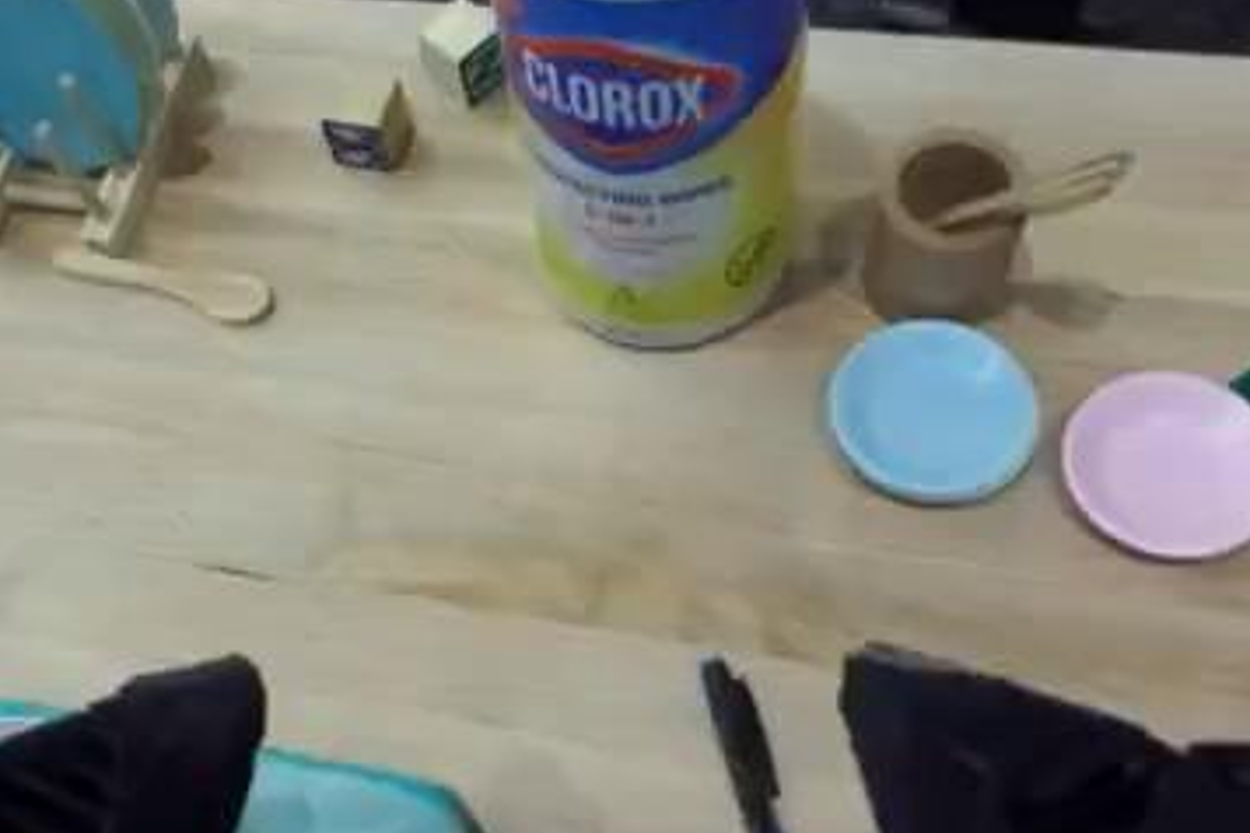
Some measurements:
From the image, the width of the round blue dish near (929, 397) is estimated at 8 centimeters.
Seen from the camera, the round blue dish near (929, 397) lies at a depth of 51 centimeters.
